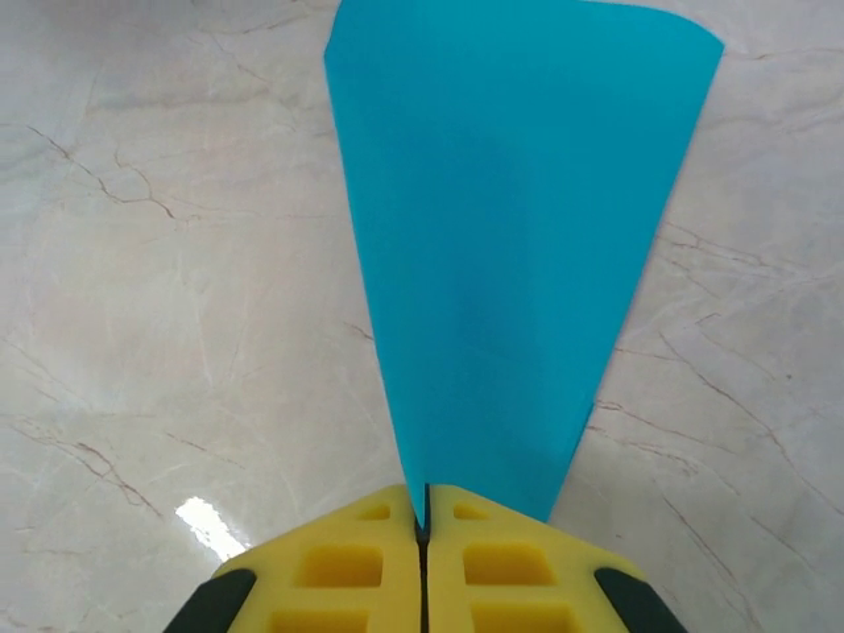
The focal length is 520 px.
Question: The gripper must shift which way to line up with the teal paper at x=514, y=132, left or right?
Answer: Hmm, right.

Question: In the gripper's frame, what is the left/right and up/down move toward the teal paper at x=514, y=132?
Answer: It's 2.4 cm right and 5.7 cm up.

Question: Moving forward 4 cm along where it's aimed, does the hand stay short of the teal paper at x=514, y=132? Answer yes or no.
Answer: Yes

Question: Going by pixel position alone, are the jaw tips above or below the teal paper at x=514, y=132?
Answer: In the photo, the jaw tips are below the teal paper at x=514, y=132.

